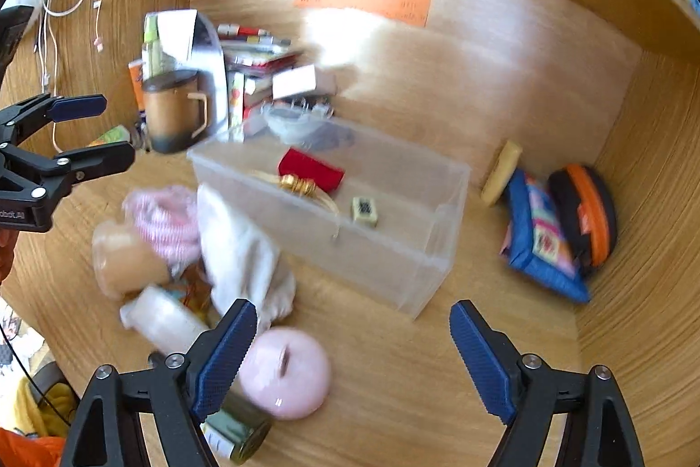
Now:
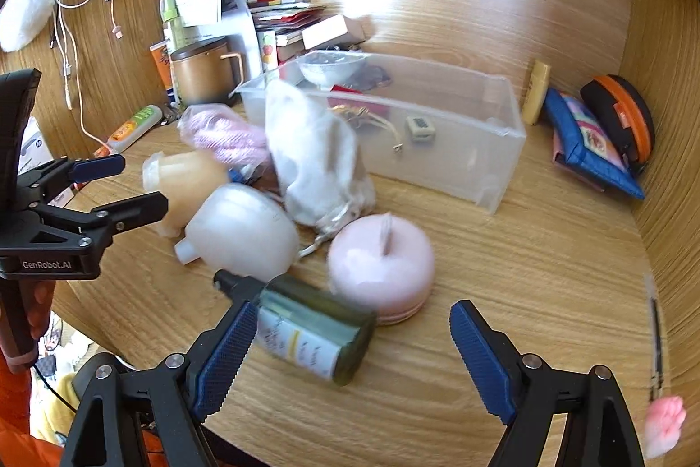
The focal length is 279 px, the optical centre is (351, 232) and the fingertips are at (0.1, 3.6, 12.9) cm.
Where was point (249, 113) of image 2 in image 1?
[198, 178]
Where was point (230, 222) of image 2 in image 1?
[156, 323]
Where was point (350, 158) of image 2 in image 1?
[265, 278]
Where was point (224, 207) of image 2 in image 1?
[153, 310]
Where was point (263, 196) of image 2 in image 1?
[185, 309]
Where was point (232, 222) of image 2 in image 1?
[158, 324]
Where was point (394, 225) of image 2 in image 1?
[294, 349]
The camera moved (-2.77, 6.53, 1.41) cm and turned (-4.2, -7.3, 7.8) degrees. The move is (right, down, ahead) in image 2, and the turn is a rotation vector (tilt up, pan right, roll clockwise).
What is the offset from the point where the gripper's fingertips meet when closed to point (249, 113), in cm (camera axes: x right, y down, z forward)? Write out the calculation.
Match in image 1: (198, 178)
Lens distortion: too large to triangulate
Depth ≈ 25.1 cm
Right of the camera ≈ -10.3 cm
Down from the camera ≈ -12.0 cm
Offset = (right, down, depth) - fingertips = (-10.3, -12.0, 25.1) - (0.1, 3.6, 12.9) = (-10.4, -15.6, 12.2) cm
Would closing now pinch that exact spot? no
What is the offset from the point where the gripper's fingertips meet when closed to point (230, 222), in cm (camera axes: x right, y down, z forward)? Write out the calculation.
Match in image 1: (156, 323)
Lens distortion: too large to triangulate
Depth ≈ 13.4 cm
Right of the camera ≈ -6.2 cm
Down from the camera ≈ -0.5 cm
Offset = (right, down, depth) - fingertips = (-6.2, -0.5, 13.4) - (0.1, 3.6, 12.9) = (-6.3, -4.1, 0.5) cm
Would closing now pinch that exact spot? no
